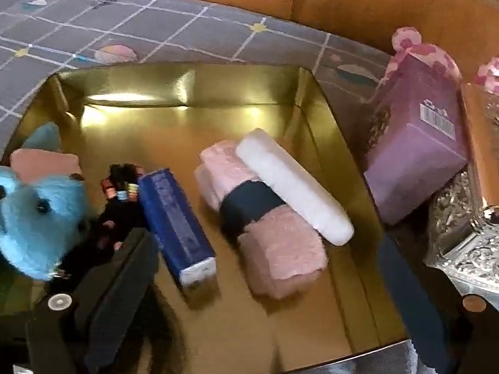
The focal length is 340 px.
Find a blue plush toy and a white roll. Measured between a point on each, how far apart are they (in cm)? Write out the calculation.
Blue plush toy: at (37, 213), depth ≈ 16.5 cm
White roll: at (296, 186), depth ≈ 21.6 cm
Difference across the image ≈ 15.6 cm
Depth difference = 21.6 - 16.5 = 5.1 cm
Distance = √(difference across the image² + depth difference²) = √(15.6² + 5.1²) = 16.4 cm
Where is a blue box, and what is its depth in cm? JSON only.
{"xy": [178, 230], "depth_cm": 18.6}
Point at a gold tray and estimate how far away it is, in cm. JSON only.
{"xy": [324, 108], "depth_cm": 30.3}
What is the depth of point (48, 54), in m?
0.405
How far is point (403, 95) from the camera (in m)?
0.252
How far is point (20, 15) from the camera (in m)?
0.492
